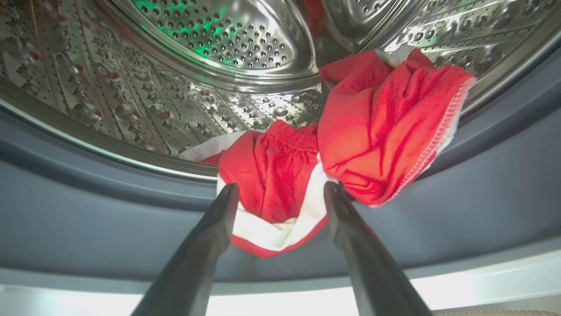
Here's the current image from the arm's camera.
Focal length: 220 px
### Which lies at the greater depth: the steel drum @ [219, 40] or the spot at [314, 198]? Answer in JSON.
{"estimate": "steel drum @ [219, 40]"}

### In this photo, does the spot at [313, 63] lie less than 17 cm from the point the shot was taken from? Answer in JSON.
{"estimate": false}

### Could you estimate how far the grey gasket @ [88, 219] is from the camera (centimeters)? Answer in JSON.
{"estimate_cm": 12.5}

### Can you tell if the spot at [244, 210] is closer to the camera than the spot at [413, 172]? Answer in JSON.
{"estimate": false}

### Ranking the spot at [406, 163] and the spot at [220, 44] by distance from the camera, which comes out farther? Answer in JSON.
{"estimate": "spot at [220, 44]"}

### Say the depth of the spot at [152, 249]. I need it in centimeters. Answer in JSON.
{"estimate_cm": 14.0}

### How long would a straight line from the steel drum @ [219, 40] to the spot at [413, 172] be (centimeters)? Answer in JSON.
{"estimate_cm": 35.2}

